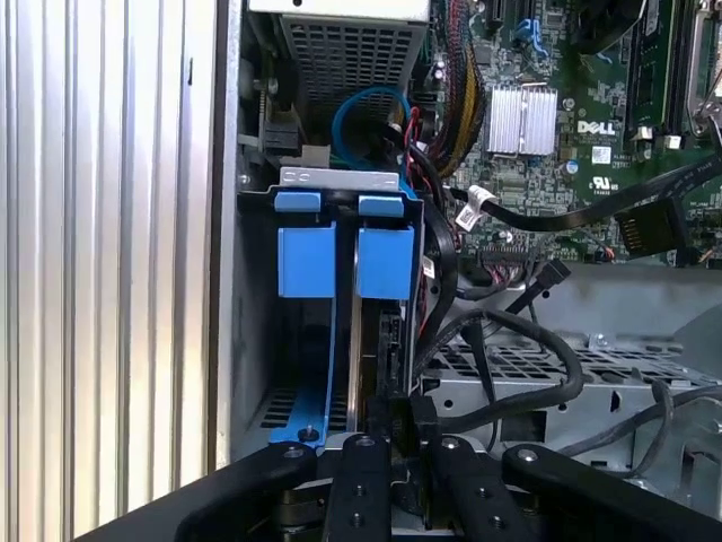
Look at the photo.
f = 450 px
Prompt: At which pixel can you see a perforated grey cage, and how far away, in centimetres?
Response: (542, 373), 25 cm

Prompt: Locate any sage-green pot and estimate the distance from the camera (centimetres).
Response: I can't see the sage-green pot here.

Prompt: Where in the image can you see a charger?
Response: I can't tell, because I don't see any charger.

